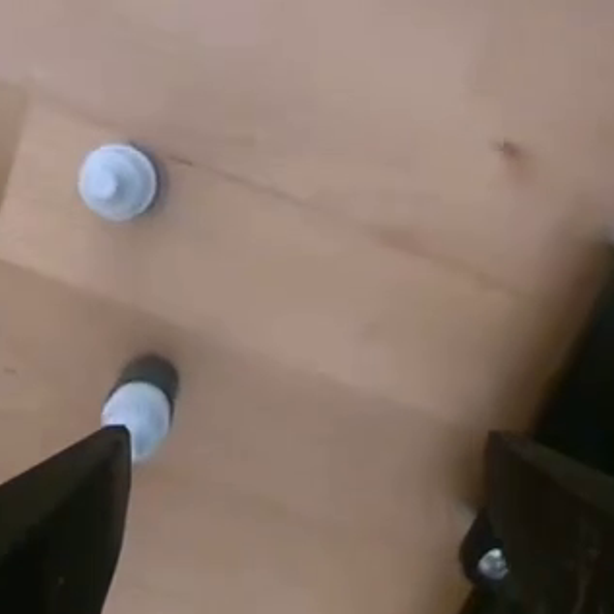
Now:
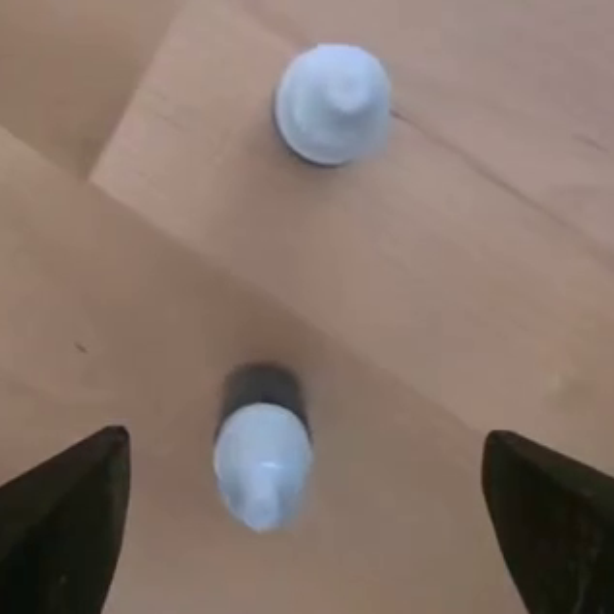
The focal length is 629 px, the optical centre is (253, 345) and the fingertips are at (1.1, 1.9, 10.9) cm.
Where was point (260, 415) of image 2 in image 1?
[130, 391]
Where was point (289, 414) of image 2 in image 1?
[151, 386]
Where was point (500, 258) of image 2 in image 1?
[292, 247]
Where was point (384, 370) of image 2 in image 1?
[229, 342]
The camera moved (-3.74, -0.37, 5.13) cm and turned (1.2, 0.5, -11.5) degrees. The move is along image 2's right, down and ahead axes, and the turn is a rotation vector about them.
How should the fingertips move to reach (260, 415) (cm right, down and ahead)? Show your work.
In image 1: (130, 391)
Lens distortion: small
Without the rotation = (130, 391) rotated by (-1.2, -0.5, 11.5) degrees = (116, 378)
Disparity in x = 116 - 260 = -144 px
Pixels from centre = 116 - 253 = -137 px
Depth = (focal length * move right - pixels from centre * move ahead) / disparity = (629 * (-3.74) - (-137) * 5.13) / (-144) = (-2352.46 - (-702.81)) / (-144) = -1649.65 / (-144) = 11.5 cm
Right of the camera = (x - centre x) * depth / focal length = (260 - 253) * 11.5 / 629 = 0.1 cm
Down from the camera = (y - centre y) * depth / focal length = (415 - 345) * 11.5 / 629 = 1.3 cm
Offset = (right, down, depth) - fingertips = (0.1, 1.3, 11.5) - (1.1, 1.9, 10.9) = (-1.0, -0.6, 0.6) cm
Would the fingertips close on that exact spot? maybe
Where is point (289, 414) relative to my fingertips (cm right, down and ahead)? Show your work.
In image 1: (151, 386)
Lens distortion: small
Without the rotation = (151, 386) rotated by (-1.2, -0.5, 11.5) degrees = (138, 377)
Disparity in x = 138 - 289 = -151 px
Pixels from centre = 138 - 253 = -115 px
Depth = (focal length * move right - pixels from centre * move ahead) / disparity = (629 * (-3.74) - (-115) * 5.13) / (-151) = (-2352.46 - (-589.95)) / (-151) = -1762.51 / (-151) = 11.7 cm
Right of the camera = (x - centre x) * depth / focal length = (289 - 253) * 11.7 / 629 = 0.7 cm
Down from the camera = (y - centre y) * depth / focal length = (414 - 345) * 11.7 / 629 = 1.3 cm
Offset = (right, down, depth) - fingertips = (0.7, 1.3, 11.7) - (1.1, 1.9, 10.9) = (-0.4, -0.6, 0.8) cm
Would the fingertips close on that exact spot? maybe
